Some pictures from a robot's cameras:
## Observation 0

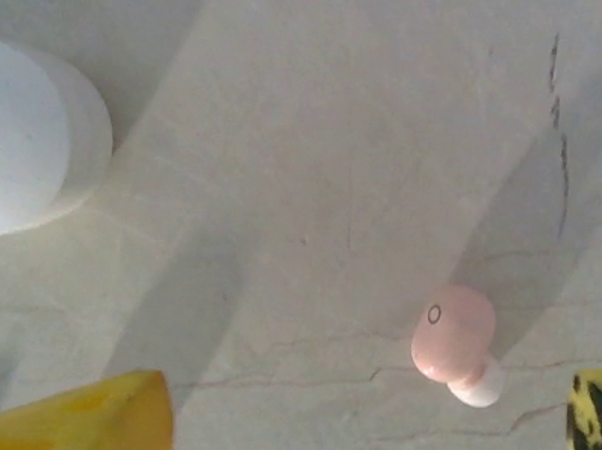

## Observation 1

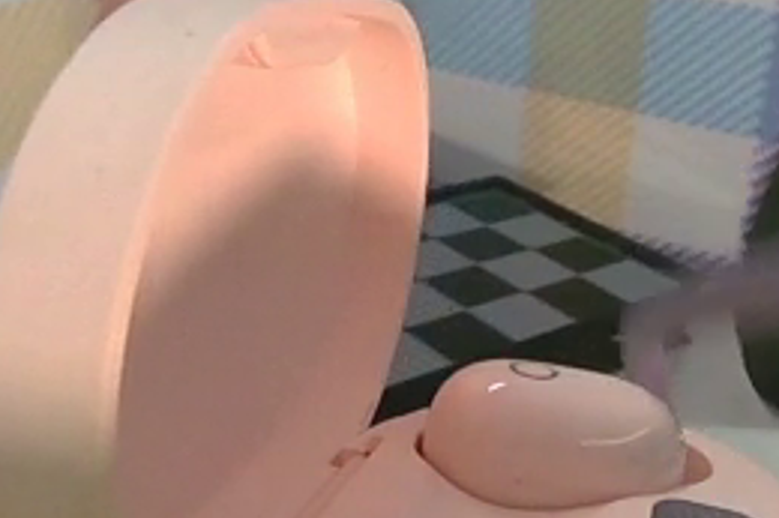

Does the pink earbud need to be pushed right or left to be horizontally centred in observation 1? Left
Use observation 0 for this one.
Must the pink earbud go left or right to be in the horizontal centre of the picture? Left
